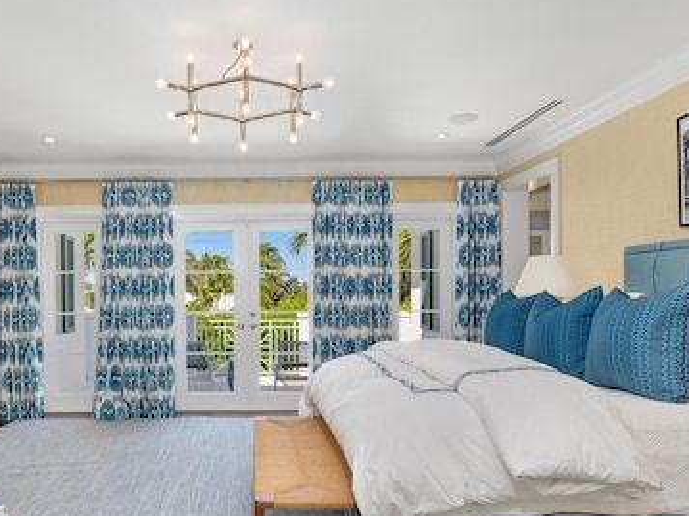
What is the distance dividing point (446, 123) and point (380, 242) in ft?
4.56

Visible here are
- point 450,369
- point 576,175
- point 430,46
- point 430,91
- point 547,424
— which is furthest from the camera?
point 576,175

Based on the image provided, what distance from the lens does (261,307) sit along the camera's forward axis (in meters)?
5.54

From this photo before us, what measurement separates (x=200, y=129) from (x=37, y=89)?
1282mm

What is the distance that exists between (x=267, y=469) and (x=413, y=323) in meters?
3.61

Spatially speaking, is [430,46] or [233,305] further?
[233,305]

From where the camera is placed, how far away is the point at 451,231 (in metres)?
5.81

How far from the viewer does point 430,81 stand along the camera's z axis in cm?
367

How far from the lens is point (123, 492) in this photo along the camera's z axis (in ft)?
9.97

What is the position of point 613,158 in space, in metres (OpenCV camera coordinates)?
(1.75, -0.65, 4.13)

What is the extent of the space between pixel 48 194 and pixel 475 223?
4238 mm

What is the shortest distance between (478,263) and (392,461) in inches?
158

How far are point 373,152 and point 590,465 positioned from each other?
12.6 feet

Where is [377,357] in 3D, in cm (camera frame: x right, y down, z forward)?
(17, 59, 322)

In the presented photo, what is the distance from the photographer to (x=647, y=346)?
7.81 ft

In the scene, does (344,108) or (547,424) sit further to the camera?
(344,108)

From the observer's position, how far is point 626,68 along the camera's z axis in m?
3.69

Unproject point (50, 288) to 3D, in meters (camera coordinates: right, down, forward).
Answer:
(-3.02, 0.31, 5.18)

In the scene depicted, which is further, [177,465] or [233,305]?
[233,305]

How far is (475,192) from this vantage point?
225 inches

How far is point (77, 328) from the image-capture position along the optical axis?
207 inches

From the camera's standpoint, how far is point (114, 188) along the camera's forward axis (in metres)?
5.10

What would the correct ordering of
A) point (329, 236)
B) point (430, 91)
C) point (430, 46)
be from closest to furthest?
point (430, 46), point (430, 91), point (329, 236)
